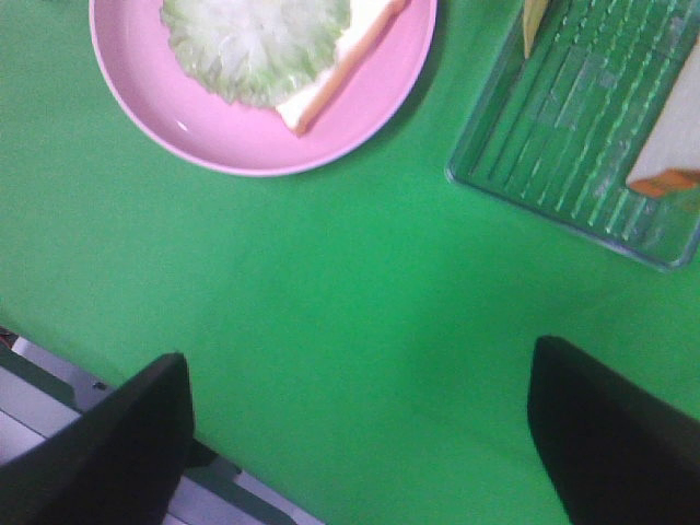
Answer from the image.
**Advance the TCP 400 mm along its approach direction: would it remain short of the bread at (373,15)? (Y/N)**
N

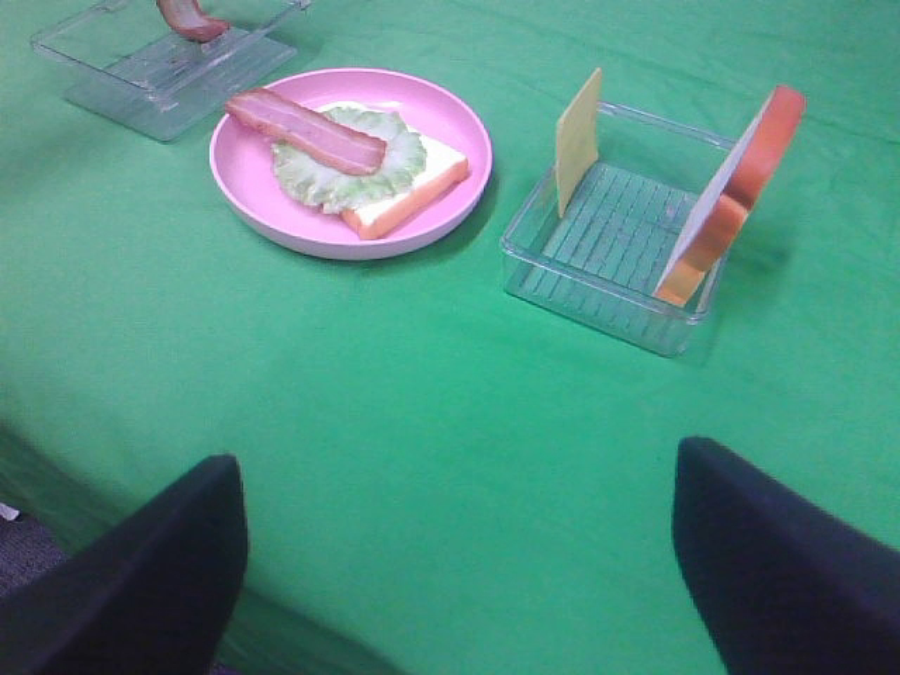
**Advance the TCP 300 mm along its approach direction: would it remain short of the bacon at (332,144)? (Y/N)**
Y

